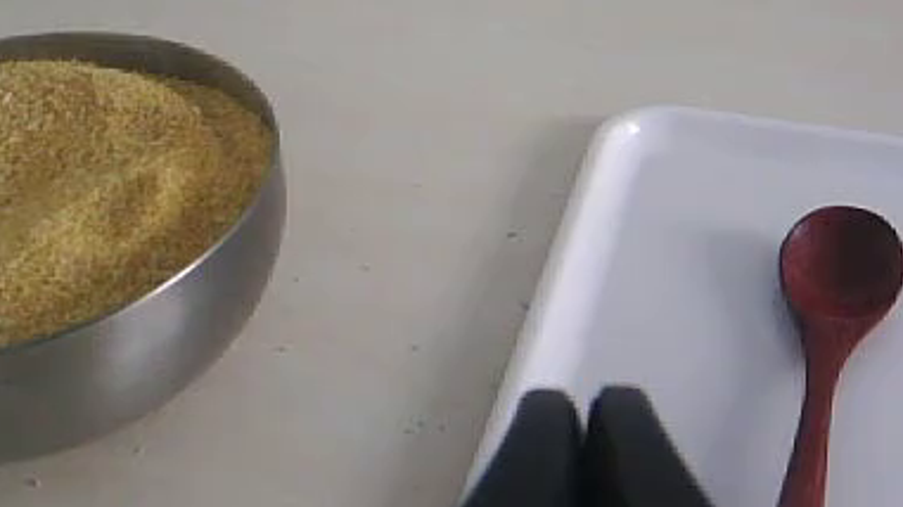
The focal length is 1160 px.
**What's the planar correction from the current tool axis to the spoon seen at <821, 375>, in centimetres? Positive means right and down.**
[+7.1, +11.6]

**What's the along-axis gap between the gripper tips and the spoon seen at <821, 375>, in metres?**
0.210

